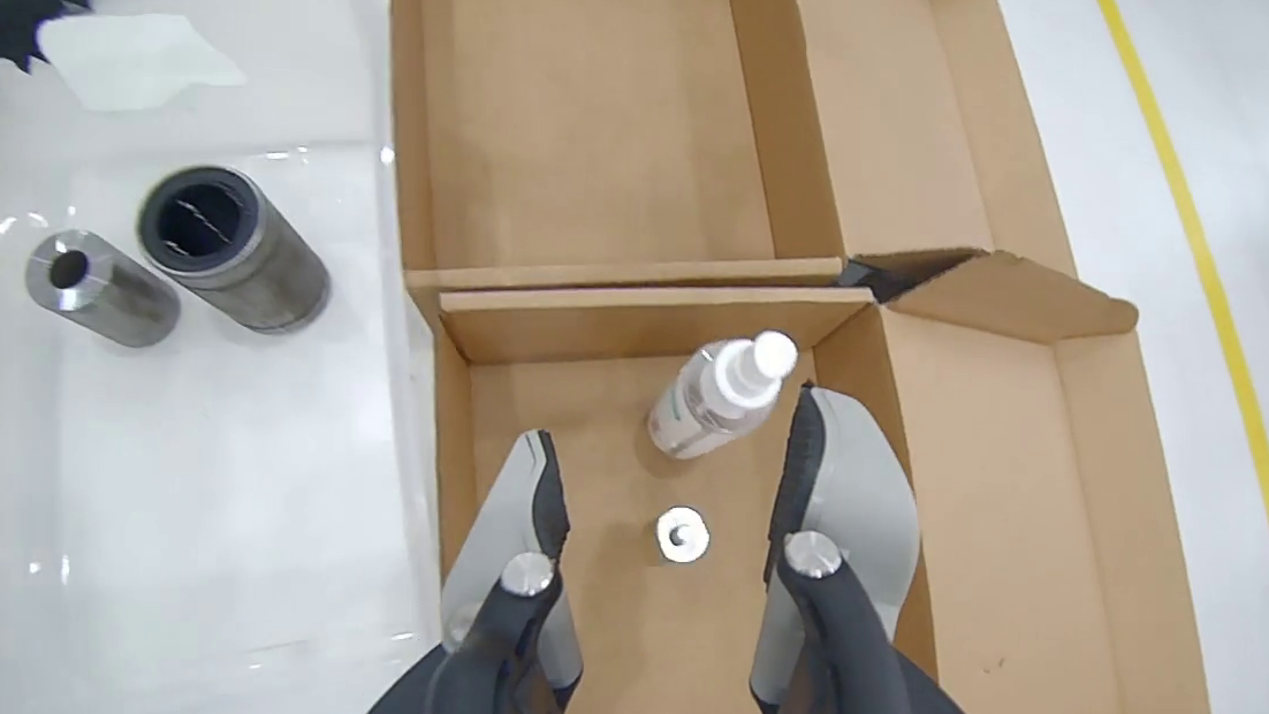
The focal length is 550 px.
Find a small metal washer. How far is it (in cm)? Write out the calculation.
Pixel: (685, 536)
Endpoints: (682, 507), (682, 563)
Apparent size = 563 - 507 = 56 px
True size ≈ 3.0 cm
Distance from the camera = focal length · true size / apparent size = 550 · 3.0 / 56 = 29.5 cm
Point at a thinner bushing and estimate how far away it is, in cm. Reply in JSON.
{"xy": [97, 289], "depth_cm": 21.8}
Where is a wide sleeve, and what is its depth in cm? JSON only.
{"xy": [233, 245], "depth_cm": 21.5}
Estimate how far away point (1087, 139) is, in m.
1.355
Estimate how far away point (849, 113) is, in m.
0.311
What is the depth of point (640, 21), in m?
0.354
